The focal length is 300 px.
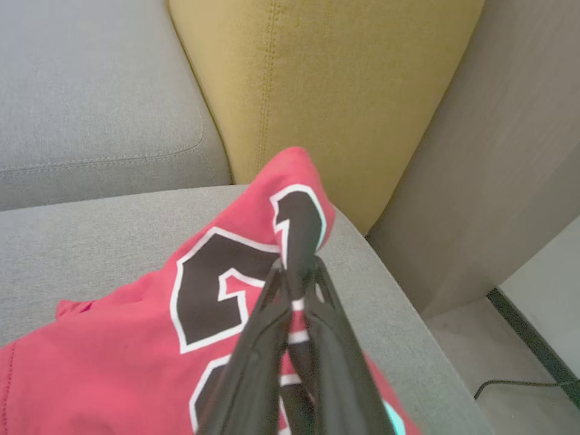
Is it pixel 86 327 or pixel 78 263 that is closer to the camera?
pixel 86 327

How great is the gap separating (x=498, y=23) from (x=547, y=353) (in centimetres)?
71.6

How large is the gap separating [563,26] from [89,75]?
26.41 inches

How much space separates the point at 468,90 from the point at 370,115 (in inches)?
6.20

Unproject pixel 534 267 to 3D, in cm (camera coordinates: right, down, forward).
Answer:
(57.0, 11.5, 66.5)

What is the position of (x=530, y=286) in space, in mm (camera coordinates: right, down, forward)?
(575, 164, 678)

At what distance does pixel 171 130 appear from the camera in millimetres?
457

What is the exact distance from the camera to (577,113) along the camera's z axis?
1.070 feet

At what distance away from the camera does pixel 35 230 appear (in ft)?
0.861

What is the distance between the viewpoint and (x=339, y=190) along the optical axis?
1.614 ft

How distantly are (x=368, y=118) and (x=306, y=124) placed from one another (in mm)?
89

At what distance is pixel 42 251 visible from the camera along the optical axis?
0.795 ft

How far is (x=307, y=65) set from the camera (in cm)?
35.0

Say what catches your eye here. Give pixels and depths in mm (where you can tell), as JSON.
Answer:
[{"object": "yellow cushion", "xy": [330, 78], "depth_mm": 362}, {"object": "grey sofa seat", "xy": [28, 260], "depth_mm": 233}, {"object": "jersey", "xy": [119, 361], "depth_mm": 161}, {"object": "thin dark cable", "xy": [572, 381]}, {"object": "pale wooden panel", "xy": [511, 150], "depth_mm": 396}]

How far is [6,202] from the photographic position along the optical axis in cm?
36.0

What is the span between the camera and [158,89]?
0.530 m

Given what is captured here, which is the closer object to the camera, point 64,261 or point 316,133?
point 64,261

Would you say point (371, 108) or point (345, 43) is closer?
point (345, 43)
